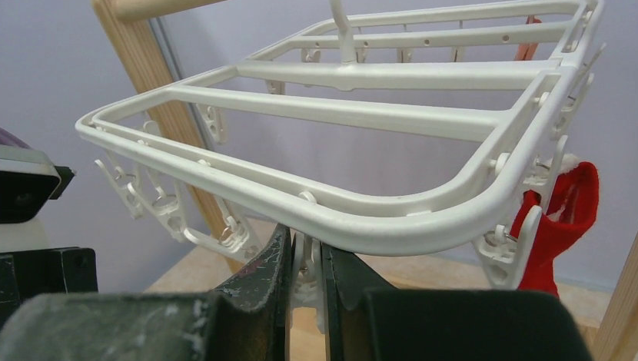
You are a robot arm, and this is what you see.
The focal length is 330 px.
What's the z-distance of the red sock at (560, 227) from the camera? 0.185 meters
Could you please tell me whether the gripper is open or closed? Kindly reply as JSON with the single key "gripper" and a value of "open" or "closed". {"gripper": "closed"}
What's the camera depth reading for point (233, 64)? 0.379 meters
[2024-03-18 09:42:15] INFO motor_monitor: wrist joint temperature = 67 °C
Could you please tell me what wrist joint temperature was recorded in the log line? It was 67 °C.
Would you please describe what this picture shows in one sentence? A dark gripper reaches up towards a white hanging drying rack with clips around its frame, with a red cloth item hanging at the right and a pale wall behind.
